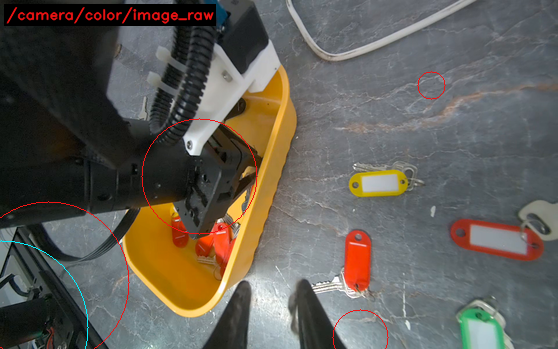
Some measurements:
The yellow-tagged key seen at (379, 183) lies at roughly eighteen centimetres from the camera.
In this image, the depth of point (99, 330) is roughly thirty-one centimetres.
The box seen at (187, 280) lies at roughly twenty-two centimetres from the camera.
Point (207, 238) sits twenty-five centimetres from the camera.
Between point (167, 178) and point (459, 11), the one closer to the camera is point (167, 178).
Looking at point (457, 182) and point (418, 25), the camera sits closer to point (457, 182).
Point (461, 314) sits fifteen centimetres from the camera.
